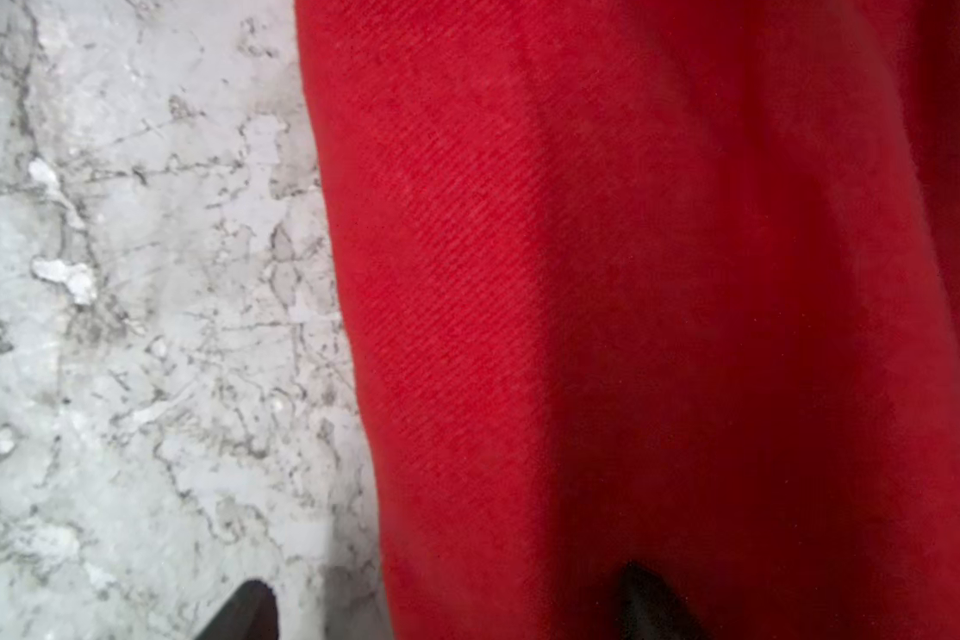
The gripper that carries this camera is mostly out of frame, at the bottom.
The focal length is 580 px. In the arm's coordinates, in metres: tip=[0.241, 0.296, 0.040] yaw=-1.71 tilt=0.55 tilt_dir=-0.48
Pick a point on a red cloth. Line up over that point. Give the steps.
Red cloth: pixel (809, 172)
Spot straight below the gripper: (446, 606)
Error right in the picture: about 0.057 m
Error up in the picture: about 0.070 m
Picture right, in the arm's axes = (cos(yaw), sin(yaw)) = (cos(-1.71), sin(-1.71)) = (-0.139, -0.990)
Picture up, in the arm's axes = (-sin(yaw), cos(yaw)) = (0.990, -0.139)
Move = error right * picture right + error up * picture up = 0.057 * (-0.139, -0.990) + 0.070 * (0.990, -0.139) = (0.061, -0.066) m
New position = tip + move = (0.241, 0.296) + (0.061, -0.066) = (0.302, 0.230) m
Length of the move = sqrt(0.061^2 + (-0.066)^2) = 0.090 m
Lined up before the move (within 0.02 m)? 0.090 >= 0.02, so no
